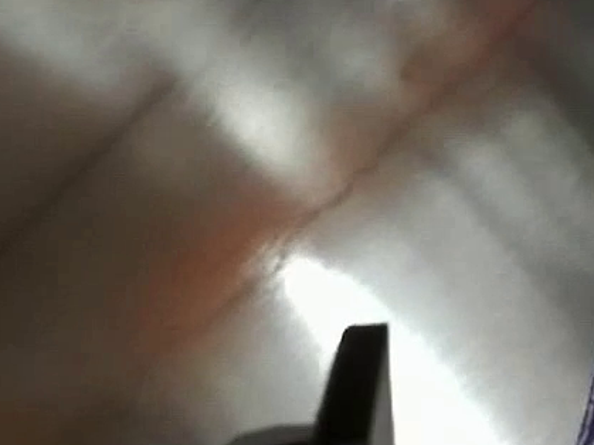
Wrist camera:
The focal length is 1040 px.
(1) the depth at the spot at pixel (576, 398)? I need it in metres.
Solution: 0.210 m.
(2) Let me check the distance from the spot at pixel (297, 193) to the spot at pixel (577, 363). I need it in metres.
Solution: 0.068 m.
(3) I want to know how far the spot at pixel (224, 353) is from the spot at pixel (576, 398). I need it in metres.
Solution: 0.075 m.
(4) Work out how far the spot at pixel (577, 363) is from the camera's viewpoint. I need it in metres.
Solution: 0.209 m.
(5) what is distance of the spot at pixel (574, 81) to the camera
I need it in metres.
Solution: 0.201 m.
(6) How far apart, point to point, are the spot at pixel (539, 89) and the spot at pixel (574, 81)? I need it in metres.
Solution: 0.007 m.
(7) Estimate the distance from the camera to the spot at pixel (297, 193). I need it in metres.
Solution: 0.218 m.
